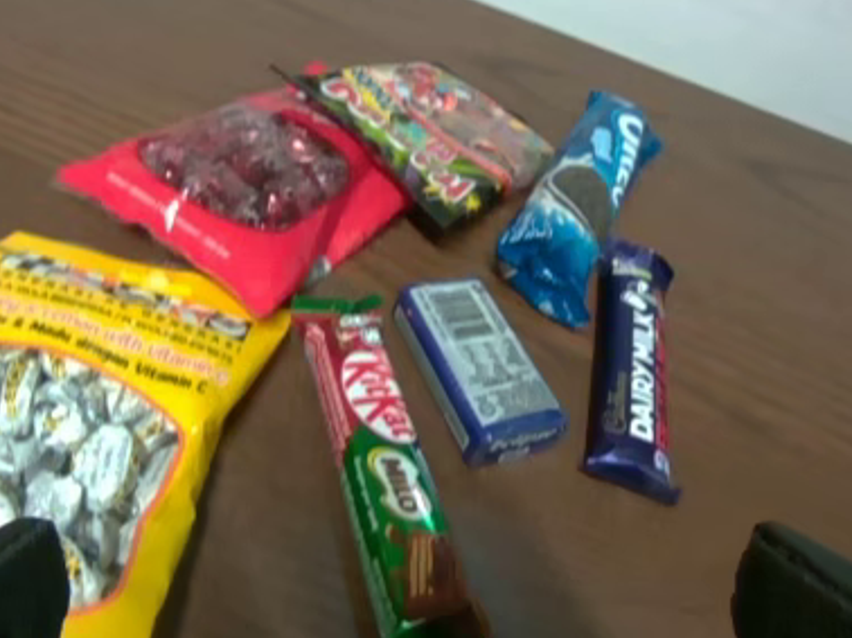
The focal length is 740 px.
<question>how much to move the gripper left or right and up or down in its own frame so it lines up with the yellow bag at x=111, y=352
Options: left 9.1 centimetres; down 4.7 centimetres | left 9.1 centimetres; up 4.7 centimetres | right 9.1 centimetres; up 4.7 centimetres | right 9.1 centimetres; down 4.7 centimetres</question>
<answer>left 9.1 centimetres; down 4.7 centimetres</answer>
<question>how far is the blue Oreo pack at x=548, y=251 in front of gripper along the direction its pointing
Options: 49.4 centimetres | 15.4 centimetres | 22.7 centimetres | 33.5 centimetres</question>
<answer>22.7 centimetres</answer>
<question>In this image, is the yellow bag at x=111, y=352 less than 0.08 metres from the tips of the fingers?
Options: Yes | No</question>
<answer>No</answer>
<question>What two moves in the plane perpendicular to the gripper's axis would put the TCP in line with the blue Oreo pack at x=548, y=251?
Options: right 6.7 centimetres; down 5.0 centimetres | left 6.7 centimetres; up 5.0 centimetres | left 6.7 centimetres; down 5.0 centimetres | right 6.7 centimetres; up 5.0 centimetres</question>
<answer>right 6.7 centimetres; down 5.0 centimetres</answer>
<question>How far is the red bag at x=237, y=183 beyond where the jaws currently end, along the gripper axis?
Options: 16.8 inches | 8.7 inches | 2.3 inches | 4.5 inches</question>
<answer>8.7 inches</answer>
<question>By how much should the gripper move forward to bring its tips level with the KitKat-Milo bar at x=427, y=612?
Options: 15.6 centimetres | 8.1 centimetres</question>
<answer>8.1 centimetres</answer>
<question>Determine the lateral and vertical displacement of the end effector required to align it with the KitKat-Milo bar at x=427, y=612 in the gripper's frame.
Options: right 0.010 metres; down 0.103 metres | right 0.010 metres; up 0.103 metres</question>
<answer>right 0.010 metres; down 0.103 metres</answer>
